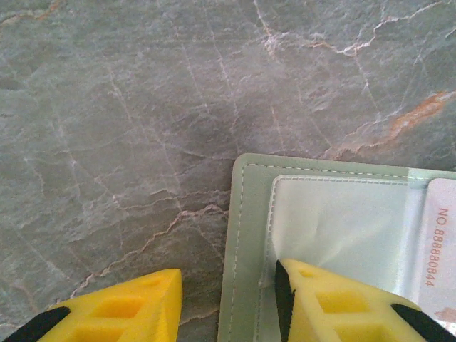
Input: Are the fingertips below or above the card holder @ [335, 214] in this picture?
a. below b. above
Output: a. below
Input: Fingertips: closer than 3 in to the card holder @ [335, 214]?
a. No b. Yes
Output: b. Yes
